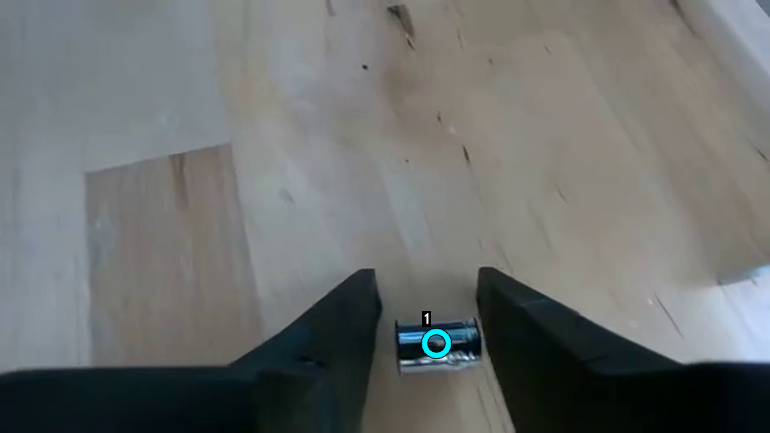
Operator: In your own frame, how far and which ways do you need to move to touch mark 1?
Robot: Your fingertips get to mark 1 if you move the hand 0.0 in right, 0.2 in down and 0.7 in back.
